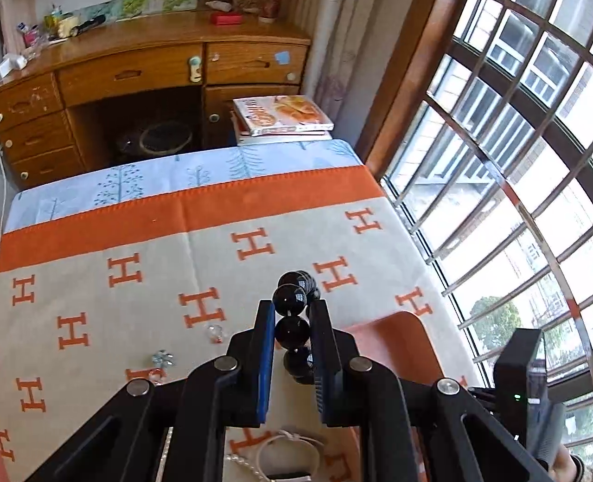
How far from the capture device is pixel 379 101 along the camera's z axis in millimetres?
780

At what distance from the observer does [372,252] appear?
40.4 cm

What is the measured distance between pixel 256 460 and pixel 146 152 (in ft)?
3.62

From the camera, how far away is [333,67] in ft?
2.75

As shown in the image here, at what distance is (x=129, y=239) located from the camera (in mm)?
339

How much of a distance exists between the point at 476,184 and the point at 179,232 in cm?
72.5

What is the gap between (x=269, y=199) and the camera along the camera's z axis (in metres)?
0.42

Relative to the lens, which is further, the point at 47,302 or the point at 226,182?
the point at 226,182

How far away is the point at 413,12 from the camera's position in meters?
0.53

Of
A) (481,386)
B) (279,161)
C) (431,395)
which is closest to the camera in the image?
(431,395)

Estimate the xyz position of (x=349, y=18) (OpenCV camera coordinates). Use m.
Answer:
(0.173, -0.696, 0.683)

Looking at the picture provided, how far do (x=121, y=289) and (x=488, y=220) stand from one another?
2.574 ft

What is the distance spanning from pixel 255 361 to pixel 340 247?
1.070 feet

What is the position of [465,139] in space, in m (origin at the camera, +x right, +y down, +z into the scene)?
(0.441, -0.259, 0.612)

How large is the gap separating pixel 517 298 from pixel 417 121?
23.77 inches

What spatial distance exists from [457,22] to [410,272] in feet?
2.24

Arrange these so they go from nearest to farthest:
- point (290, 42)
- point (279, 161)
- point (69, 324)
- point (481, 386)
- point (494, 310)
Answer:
point (69, 324), point (481, 386), point (279, 161), point (494, 310), point (290, 42)

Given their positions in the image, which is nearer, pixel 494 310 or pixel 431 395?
pixel 431 395

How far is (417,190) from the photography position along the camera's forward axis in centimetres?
86.3

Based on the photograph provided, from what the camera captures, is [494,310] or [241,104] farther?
[241,104]

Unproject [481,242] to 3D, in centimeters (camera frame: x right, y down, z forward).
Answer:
(49.7, 0.6, 64.8)

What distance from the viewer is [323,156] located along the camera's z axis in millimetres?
506

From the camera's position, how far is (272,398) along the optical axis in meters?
0.27
